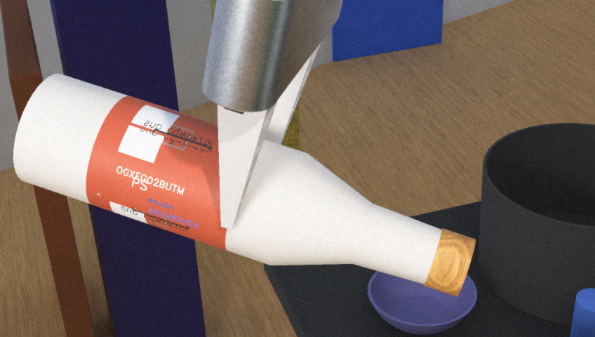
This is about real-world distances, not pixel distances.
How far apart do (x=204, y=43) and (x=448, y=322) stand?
2621 mm

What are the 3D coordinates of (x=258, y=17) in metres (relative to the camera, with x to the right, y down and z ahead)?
(-0.015, -0.056, 0.332)

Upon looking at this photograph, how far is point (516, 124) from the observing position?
3.181 meters

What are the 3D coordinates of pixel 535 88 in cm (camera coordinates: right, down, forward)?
(91.6, -30.6, 342.3)

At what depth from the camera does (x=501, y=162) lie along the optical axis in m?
0.943

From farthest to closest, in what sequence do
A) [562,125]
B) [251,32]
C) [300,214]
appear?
[562,125]
[300,214]
[251,32]

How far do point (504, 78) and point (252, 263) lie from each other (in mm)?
1492

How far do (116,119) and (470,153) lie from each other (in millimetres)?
2665

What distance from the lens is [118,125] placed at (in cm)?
43.9

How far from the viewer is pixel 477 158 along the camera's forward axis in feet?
9.805

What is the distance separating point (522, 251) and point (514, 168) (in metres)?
0.150

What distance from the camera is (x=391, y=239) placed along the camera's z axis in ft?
1.415

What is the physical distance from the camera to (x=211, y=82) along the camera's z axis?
351 mm

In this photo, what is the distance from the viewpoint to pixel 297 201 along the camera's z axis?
0.426 metres

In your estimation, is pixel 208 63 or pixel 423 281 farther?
pixel 423 281

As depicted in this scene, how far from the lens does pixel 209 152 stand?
0.433m

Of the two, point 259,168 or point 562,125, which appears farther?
point 562,125
